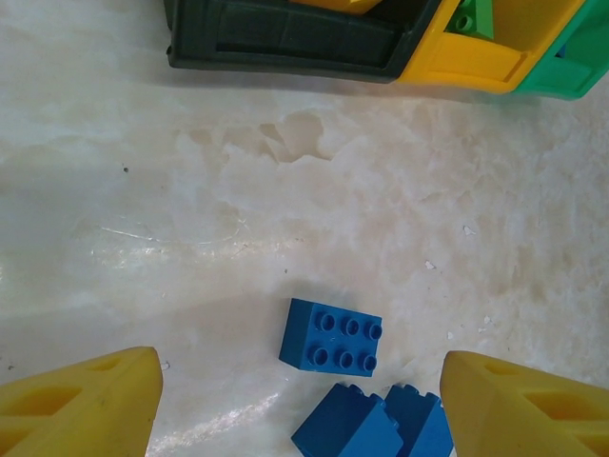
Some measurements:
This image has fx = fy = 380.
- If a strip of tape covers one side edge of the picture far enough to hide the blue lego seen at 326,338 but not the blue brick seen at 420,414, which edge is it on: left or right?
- left
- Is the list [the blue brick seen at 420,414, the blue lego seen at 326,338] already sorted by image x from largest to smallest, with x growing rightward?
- yes
